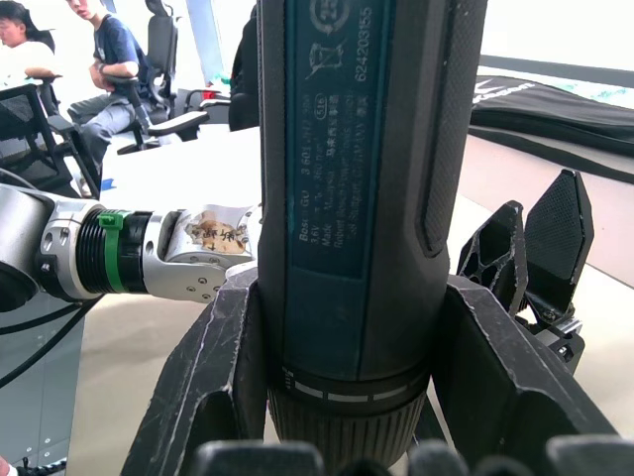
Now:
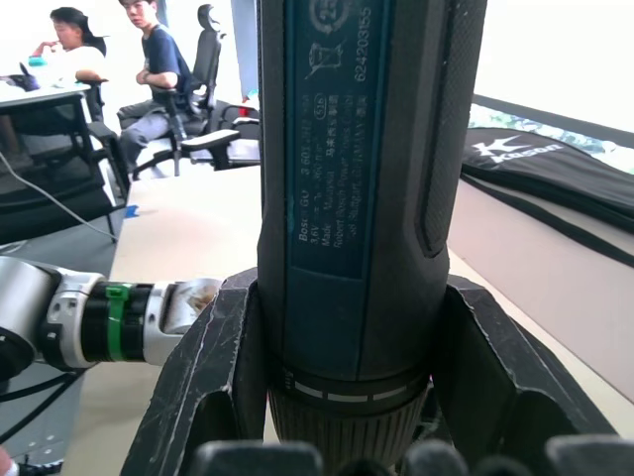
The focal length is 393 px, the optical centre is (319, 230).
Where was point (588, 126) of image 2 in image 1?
[557, 66]
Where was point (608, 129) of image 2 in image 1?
[576, 66]
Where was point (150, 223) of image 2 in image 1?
[129, 193]
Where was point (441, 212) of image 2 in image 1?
on the gripper
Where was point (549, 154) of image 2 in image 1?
[523, 91]
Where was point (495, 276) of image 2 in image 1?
[490, 201]
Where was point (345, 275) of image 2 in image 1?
on the gripper
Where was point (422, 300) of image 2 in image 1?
on the gripper
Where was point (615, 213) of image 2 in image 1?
[596, 134]
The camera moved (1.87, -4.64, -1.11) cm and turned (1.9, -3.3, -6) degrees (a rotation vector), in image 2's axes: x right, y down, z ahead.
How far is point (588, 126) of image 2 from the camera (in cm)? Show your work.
Same point in image 1: (557, 66)
Lens distortion: small
With the camera's turn undone = (557, 66) rotated by (-1.9, 3.3, 6) degrees = (602, 103)
Parallax in y = 103 - 126 = -23 px
Pixels from centre = 103 - 230 = -127 px
Depth = (focal length × move down - pixels from centre × move ahead) / parallax = (393 × (-4.64) - (-127) × (-1.11)) / (-23) = (-1823.52 - 140.97) / (-23) = -1964.49 / (-23) = 85.4 cm
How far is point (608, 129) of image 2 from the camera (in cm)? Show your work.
Same point in image 1: (576, 66)
Lens distortion: small
With the camera's turn undone = (576, 66) rotated by (-1.9, 3.3, 6) degrees = (622, 104)
Parallax in y = 104 - 129 = -25 px
Pixels from centre = 104 - 230 = -126 px
Depth = (focal length × move down - pixels from centre × move ahead) / parallax = (393 × (-4.64) - (-126) × (-1.11)) / (-25) = (-1823.52 - 139.86) / (-25) = -1963.38 / (-25) = 78.5 cm
